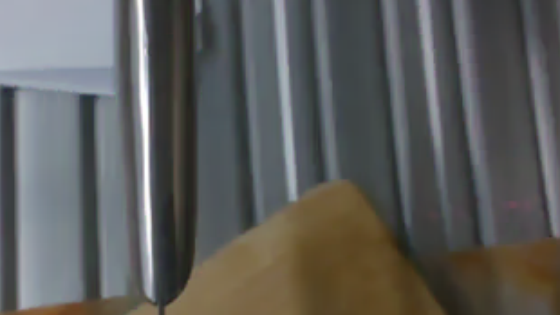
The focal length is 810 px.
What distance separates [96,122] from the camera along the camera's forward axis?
1.314 feet

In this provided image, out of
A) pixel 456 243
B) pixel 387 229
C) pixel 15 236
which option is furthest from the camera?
pixel 456 243

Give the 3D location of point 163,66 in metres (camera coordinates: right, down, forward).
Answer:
(-0.022, -0.017, 0.153)

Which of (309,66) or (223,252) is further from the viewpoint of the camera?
(309,66)

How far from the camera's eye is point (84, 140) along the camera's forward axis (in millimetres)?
397

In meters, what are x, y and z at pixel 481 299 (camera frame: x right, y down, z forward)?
(0.101, 0.072, 0.429)

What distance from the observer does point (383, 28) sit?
1.473ft

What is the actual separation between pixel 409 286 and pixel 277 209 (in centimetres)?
7.3

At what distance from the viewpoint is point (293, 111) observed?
0.43m

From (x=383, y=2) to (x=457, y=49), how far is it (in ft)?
0.15

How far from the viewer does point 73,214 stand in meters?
0.39

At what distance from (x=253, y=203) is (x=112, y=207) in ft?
0.23

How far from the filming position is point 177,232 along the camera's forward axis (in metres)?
0.16

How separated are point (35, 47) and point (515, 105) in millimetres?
255

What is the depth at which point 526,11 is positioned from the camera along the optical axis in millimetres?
472

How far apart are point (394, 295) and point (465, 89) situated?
12.4cm

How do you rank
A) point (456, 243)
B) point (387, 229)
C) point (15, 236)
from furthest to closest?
point (456, 243) > point (387, 229) > point (15, 236)

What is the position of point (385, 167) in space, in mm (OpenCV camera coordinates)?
(54, 5, 433)

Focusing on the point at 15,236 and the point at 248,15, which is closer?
the point at 15,236

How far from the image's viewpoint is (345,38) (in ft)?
1.45

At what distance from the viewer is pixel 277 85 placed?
16.83 inches

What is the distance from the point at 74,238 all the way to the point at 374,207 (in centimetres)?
15.3

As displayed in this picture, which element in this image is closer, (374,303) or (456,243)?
(374,303)
